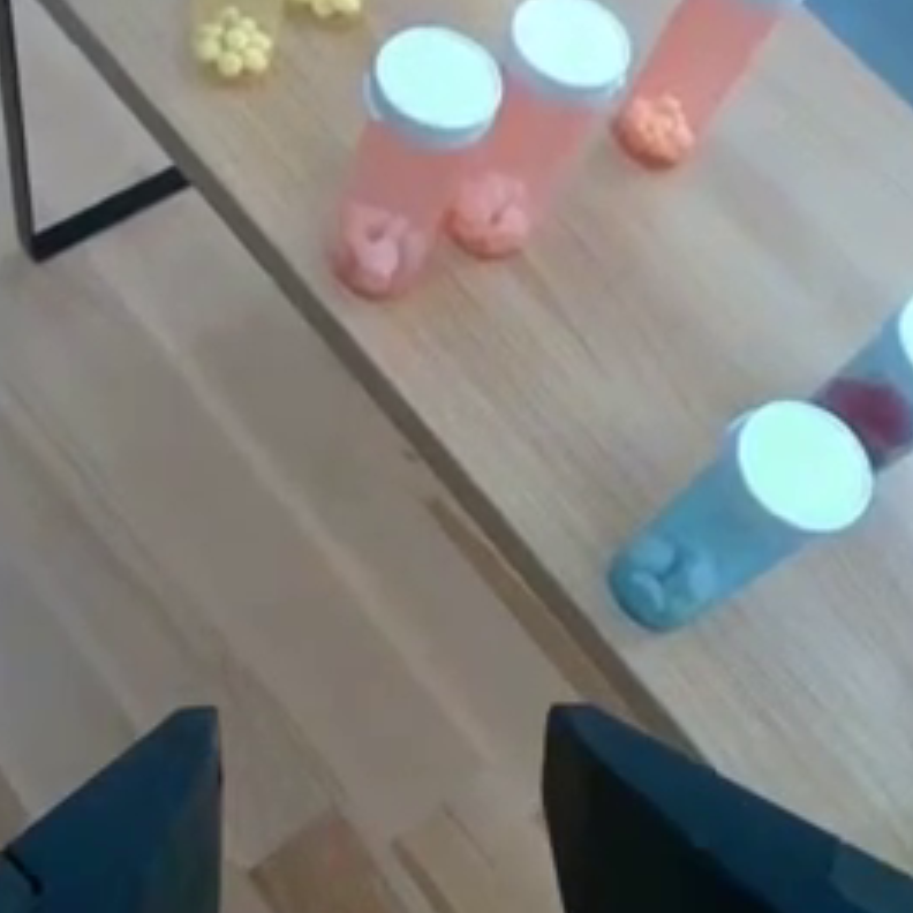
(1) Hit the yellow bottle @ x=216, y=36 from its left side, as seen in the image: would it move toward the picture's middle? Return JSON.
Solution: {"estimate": "yes"}
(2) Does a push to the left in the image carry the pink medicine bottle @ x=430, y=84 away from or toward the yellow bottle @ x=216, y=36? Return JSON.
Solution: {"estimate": "toward"}
